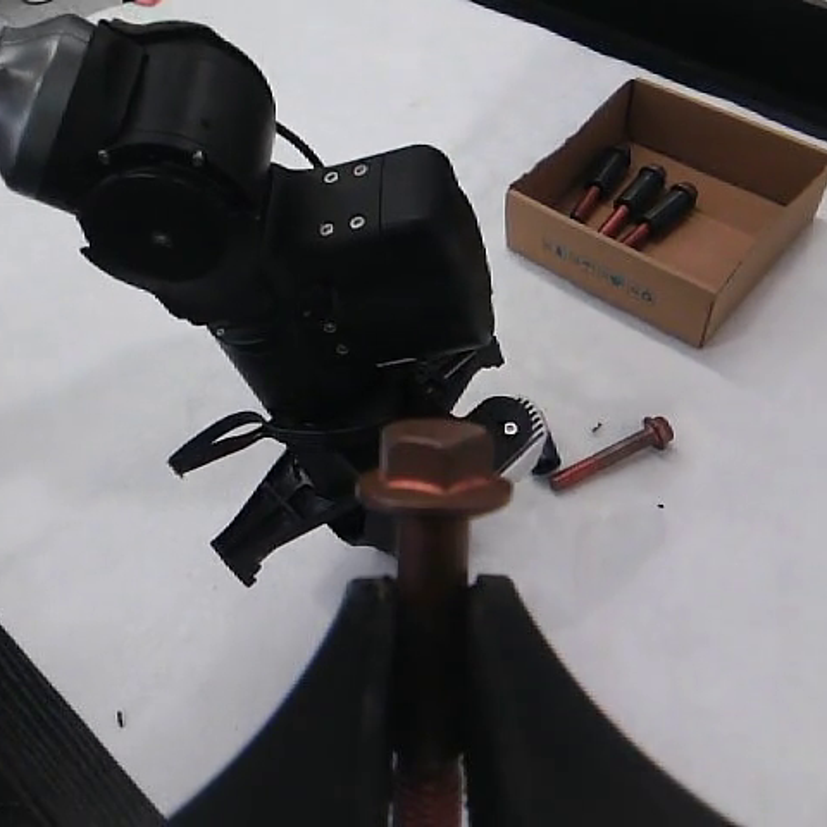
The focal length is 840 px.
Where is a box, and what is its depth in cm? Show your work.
Position in the image: (626, 281)
Edge pixels: (560, 145), (779, 258)
Size in the image = sqrt((779 - 560)^2 + (258 - 145)^2) = 246 px
True size: about 15.5 cm
Depth = focal length * true size / size in the image = 840 * 15.5 / 246 = 52.9 cm
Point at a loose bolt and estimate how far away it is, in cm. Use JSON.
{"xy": [612, 452], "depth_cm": 46.3}
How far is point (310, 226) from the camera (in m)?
0.27
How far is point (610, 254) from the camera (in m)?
0.50
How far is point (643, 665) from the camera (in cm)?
40.6
